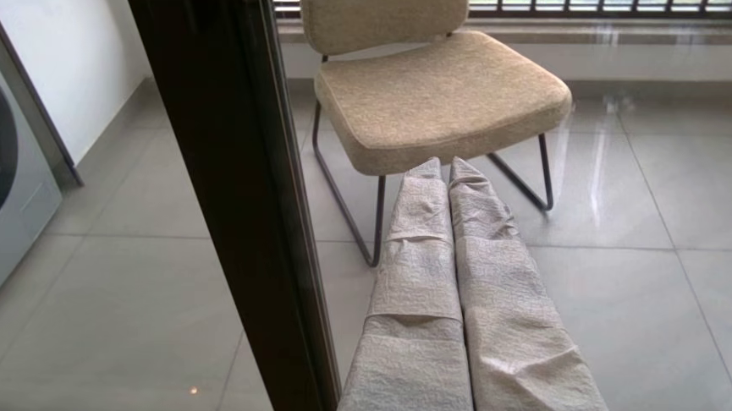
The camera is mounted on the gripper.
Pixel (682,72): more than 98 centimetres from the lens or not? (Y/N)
Y
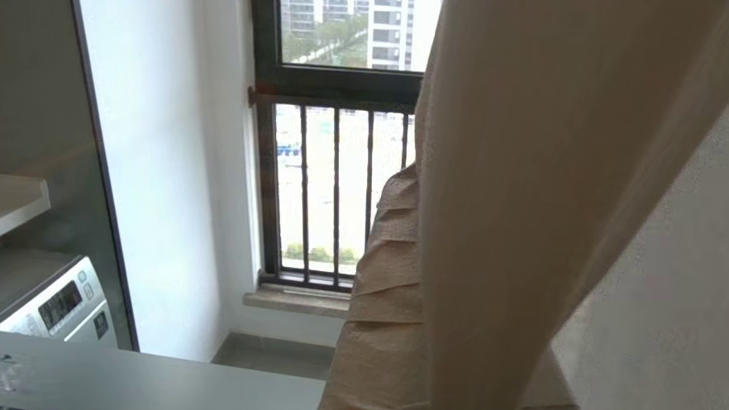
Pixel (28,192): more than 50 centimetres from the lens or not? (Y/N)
Y
